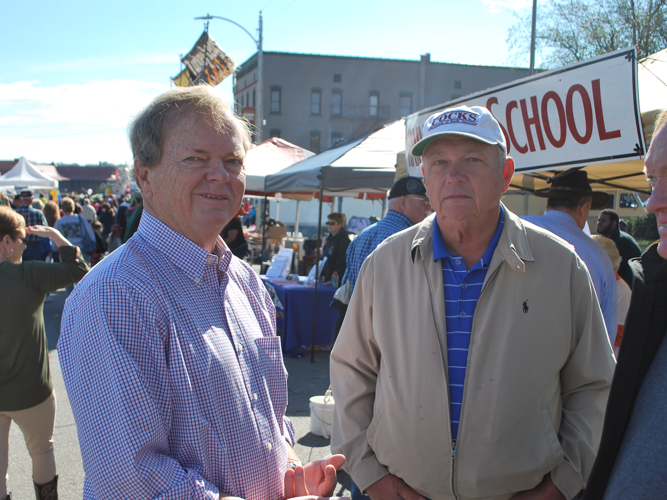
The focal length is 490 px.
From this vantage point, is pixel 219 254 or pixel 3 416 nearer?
pixel 219 254

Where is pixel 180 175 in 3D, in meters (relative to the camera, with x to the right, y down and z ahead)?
(-0.45, -0.22, 1.43)

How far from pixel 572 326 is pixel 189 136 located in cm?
142

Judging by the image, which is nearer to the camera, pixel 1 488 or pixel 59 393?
pixel 1 488

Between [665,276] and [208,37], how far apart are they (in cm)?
2075

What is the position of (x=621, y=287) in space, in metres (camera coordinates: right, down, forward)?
(2.13, 0.28, 3.69)

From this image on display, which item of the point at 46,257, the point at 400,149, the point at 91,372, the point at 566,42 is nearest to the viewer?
the point at 91,372

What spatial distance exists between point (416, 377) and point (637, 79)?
2206 millimetres

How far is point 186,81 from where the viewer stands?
17917 mm

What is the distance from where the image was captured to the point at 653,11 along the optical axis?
22.3 m

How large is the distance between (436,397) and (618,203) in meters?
14.4

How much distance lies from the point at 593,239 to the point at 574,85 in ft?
3.78

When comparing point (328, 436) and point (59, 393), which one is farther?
point (59, 393)

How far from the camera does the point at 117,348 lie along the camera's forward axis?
44.4 inches

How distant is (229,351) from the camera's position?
1.36 metres

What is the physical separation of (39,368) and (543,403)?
2.69 metres

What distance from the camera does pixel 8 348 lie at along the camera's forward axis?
2757 millimetres

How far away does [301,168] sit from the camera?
22.8ft

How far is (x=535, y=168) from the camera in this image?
3.58 metres

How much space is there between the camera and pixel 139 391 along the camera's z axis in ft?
3.67

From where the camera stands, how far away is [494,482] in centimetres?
163

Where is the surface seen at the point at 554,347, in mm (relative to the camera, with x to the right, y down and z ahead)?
(745, 329, 1679)

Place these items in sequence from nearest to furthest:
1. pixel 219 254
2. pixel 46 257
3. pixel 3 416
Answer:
pixel 219 254
pixel 3 416
pixel 46 257
